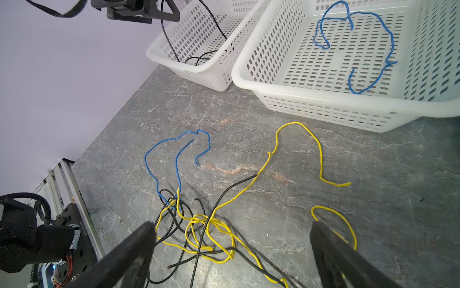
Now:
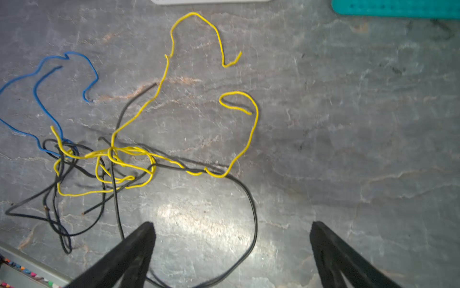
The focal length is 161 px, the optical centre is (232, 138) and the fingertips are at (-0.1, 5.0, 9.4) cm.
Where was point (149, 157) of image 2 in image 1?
[231, 238]
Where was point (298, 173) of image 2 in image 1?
out of view
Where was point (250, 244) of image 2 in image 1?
out of view
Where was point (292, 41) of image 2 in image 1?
[406, 179]
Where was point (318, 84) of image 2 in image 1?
[444, 243]
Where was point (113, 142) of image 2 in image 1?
[212, 215]
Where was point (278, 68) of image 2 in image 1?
[385, 202]
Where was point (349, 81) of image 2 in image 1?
out of view
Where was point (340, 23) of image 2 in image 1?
out of view
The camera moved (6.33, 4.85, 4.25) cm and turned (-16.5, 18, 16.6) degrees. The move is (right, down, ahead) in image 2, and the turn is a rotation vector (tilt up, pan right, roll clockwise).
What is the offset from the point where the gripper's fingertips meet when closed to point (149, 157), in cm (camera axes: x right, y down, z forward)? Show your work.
Match in image 1: (231, 238)
Lens distortion: small
Without the rotation = (231, 238) rotated by (16.5, -18, -16.6) degrees = (203, 188)
Parallax in x = 203 - 149 = 54 px
Pixels from centre = 203 - 232 = -29 px
Depth = (focal length × move right - pixels from centre × move ahead) / parallax = (161 × 6.33 - (-29) × 4.25) / 54 = (1019.13 - (-123.25)) / 54 = 1142.38 / 54 = 21.2 cm
Right of the camera = (x - centre x) × depth / focal length = (149 - 232) × 21.2 / 161 = -10.9 cm
Down from the camera = (y - centre y) × depth / focal length = (157 - 138) × 21.2 / 161 = 2.5 cm
From the fingertips = (right, down, depth) - fingertips = (-10.9, 2.5, 21.2) - (-0.1, 5.0, 9.4) = (-10.8, -2.5, 11.8) cm
If I closed now, would that point be between the fingertips? no
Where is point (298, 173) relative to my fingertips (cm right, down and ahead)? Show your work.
Match in image 1: out of view, so can't triangulate
Depth by eye ≈ 19.6 cm
Right of the camera ≈ 8.0 cm
Down from the camera ≈ 4.0 cm
From the fingertips = (right, down, depth) - fingertips = (8.0, 4.0, 19.6) - (-0.1, 5.0, 9.4) = (8.1, -1.0, 10.2) cm
If I closed now, would that point be between the fingertips? no
